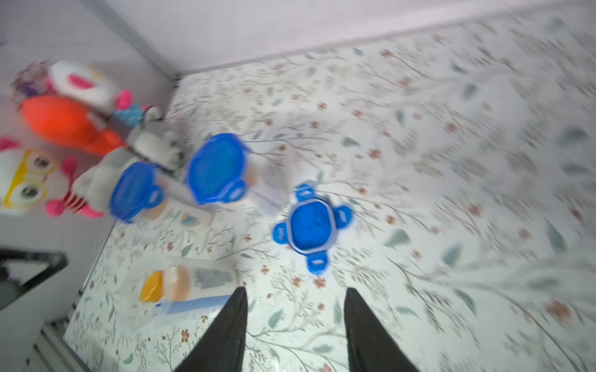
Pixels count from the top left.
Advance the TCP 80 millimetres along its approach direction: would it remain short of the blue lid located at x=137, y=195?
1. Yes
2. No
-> 1. Yes
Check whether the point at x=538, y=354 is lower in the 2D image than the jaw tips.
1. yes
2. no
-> 1. yes
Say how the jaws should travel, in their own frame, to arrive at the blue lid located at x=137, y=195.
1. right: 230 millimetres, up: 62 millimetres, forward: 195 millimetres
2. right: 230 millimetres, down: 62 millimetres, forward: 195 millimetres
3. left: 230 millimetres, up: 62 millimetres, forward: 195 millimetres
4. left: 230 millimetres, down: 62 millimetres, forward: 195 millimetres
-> 4. left: 230 millimetres, down: 62 millimetres, forward: 195 millimetres
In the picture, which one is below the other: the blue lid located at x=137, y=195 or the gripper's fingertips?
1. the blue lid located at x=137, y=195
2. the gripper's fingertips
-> 2. the gripper's fingertips
